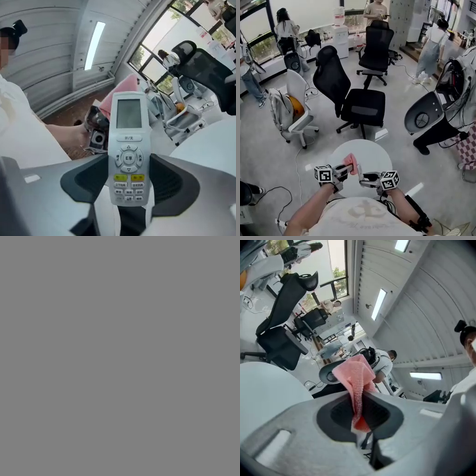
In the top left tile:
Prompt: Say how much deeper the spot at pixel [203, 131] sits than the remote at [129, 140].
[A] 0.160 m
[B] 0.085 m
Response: A

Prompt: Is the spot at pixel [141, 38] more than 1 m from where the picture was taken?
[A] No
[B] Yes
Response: B

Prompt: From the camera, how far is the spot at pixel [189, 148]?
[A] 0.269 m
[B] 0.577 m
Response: A

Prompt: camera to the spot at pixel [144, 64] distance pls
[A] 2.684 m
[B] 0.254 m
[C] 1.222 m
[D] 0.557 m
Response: A

